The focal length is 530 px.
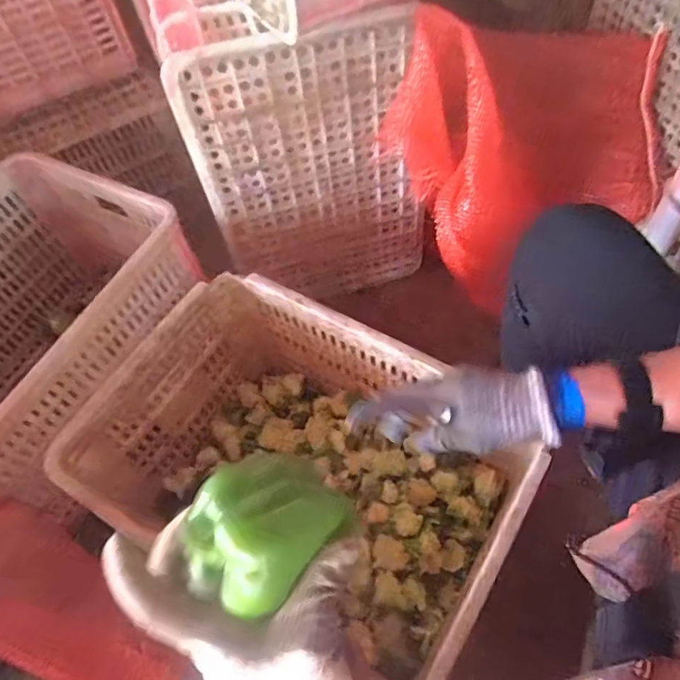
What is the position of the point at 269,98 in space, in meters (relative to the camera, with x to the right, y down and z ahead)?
(-0.089, -0.312, 0.712)

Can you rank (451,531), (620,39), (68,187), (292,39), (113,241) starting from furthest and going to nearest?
1. (113,241)
2. (68,187)
3. (620,39)
4. (451,531)
5. (292,39)

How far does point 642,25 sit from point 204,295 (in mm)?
760

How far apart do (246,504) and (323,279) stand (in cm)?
77.4

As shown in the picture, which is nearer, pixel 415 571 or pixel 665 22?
pixel 415 571

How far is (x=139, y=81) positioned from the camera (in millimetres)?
1045

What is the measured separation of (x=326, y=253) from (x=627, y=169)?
52.3 centimetres

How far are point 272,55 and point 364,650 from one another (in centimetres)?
74.5

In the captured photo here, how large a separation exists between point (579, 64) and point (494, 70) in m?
0.13

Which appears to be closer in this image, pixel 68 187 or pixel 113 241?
pixel 68 187

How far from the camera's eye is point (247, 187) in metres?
0.80

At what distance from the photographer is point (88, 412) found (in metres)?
0.66

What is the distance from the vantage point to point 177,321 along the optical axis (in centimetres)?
73.0

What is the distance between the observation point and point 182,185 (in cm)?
110.4

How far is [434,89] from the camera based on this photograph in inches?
28.00

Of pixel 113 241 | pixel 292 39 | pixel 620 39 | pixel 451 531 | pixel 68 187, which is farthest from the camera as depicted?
pixel 113 241

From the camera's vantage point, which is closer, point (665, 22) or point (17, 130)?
point (665, 22)

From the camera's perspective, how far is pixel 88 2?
0.92m

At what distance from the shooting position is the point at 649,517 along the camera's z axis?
1.336ft

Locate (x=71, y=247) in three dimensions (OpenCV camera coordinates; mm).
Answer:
(-511, -174, 1059)

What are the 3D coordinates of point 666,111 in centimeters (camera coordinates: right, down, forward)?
(51.1, -35.5, 81.3)

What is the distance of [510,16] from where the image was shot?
1.14m

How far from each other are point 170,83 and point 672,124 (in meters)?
0.73
